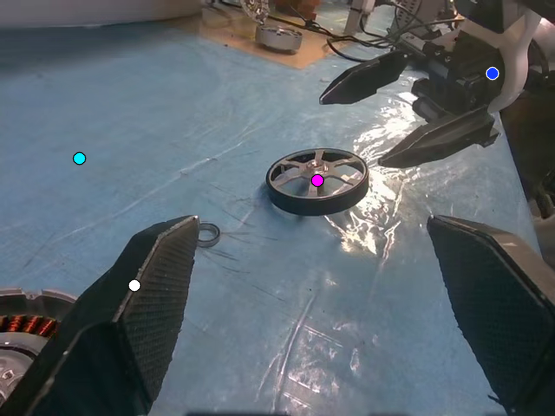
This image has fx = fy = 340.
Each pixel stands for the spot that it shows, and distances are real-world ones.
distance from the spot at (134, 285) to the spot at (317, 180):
22 cm
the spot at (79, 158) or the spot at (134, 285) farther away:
the spot at (79, 158)
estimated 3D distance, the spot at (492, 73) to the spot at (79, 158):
32 cm
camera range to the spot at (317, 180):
27 cm
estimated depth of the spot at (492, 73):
22 cm
